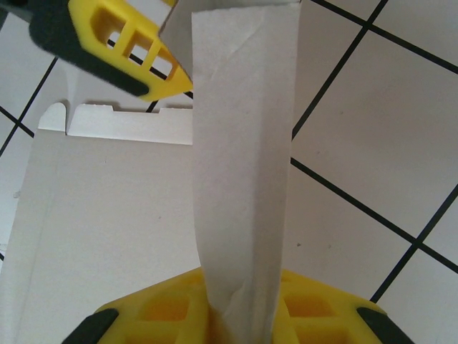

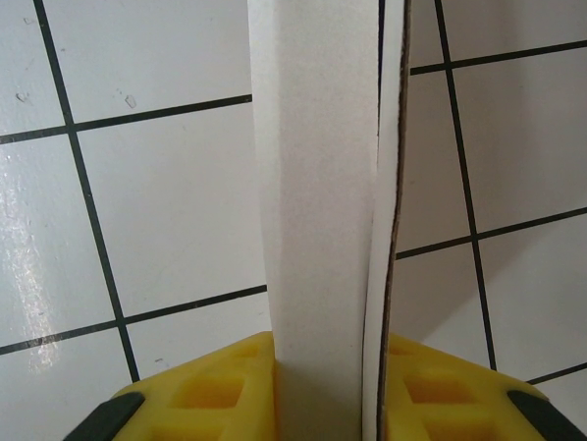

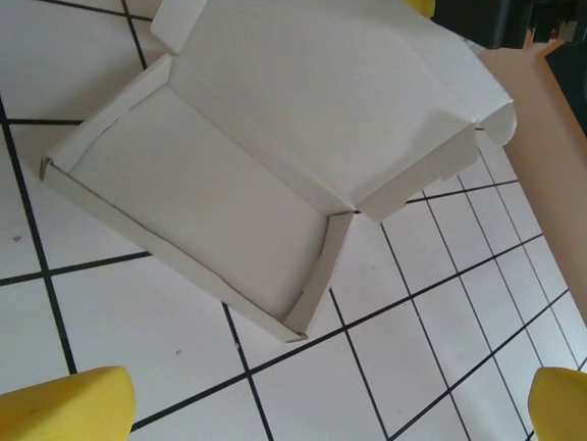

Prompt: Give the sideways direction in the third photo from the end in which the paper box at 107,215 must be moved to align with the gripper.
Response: Right.

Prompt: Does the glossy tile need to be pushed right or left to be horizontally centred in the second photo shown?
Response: Right.

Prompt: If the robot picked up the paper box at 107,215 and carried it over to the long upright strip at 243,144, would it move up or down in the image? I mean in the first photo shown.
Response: Up.

